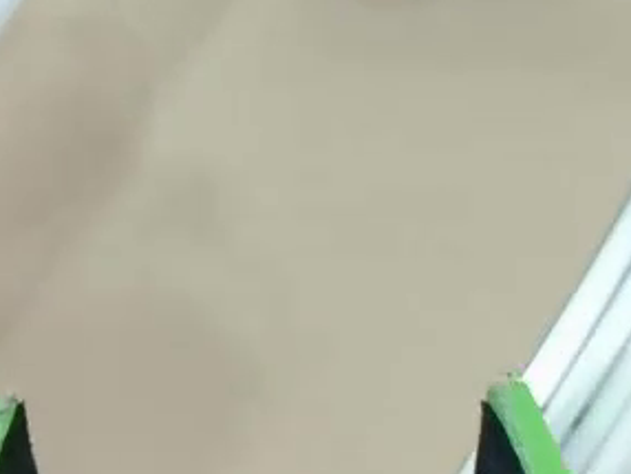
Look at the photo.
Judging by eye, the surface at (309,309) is 43.2 cm from the camera.
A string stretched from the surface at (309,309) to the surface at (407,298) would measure 5.3 cm.
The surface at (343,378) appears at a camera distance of 43.2 cm.
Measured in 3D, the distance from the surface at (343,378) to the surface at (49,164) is 20.3 cm.
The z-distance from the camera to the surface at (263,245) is 43.2 cm.
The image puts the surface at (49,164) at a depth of 43.2 cm.
